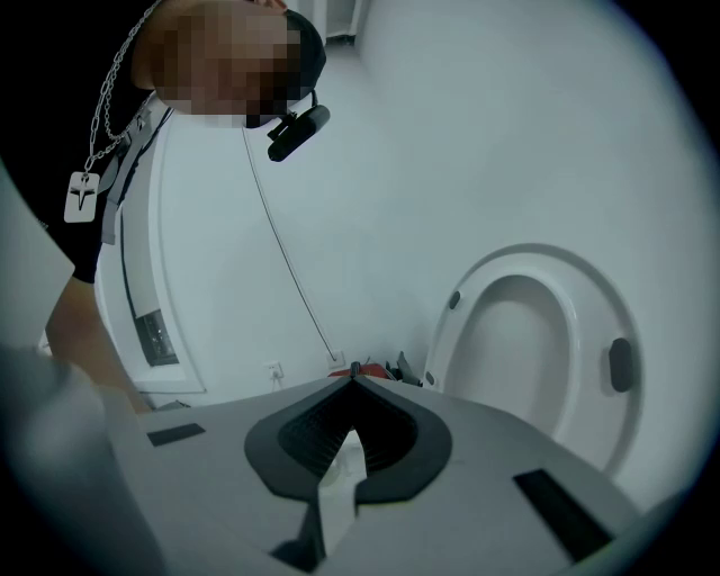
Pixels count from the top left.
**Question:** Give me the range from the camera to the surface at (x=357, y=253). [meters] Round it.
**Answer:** Looks like 0.77 m.

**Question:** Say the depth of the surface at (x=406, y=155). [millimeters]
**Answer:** 728 mm from the camera.

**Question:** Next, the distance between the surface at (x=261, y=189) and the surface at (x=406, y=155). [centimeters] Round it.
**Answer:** Close to 74 cm.

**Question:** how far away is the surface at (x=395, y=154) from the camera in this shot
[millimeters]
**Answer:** Somewhere near 722 mm.

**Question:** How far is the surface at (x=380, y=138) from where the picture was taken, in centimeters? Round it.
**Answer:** Roughly 70 cm.

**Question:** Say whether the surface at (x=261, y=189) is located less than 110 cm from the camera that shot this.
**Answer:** Yes

